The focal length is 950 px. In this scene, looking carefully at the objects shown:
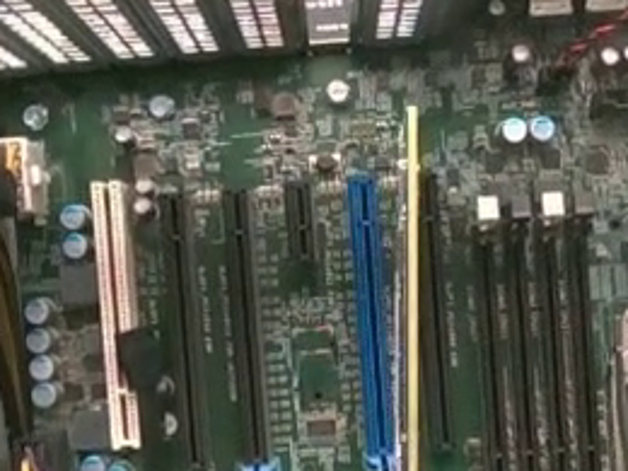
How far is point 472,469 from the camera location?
30.9 centimetres

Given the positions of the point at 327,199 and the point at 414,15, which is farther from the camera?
the point at 327,199

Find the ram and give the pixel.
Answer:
[414,353]

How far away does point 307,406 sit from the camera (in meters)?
0.313

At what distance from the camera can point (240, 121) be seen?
12.54 inches

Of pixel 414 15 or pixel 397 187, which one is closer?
pixel 414 15

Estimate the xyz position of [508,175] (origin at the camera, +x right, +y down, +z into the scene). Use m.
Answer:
(0.064, -0.020, 0.315)

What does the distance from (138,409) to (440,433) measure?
97mm

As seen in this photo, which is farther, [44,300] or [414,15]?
[44,300]

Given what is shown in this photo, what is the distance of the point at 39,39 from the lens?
0.918 ft

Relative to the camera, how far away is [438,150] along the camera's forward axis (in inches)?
12.44

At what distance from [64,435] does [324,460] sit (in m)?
0.086

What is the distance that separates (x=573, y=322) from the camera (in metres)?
0.309

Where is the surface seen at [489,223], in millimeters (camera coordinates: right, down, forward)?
(55, -3, 298)

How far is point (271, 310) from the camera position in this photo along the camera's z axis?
315mm

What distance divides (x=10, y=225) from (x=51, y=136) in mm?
32

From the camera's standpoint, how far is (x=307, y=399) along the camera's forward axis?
313 millimetres
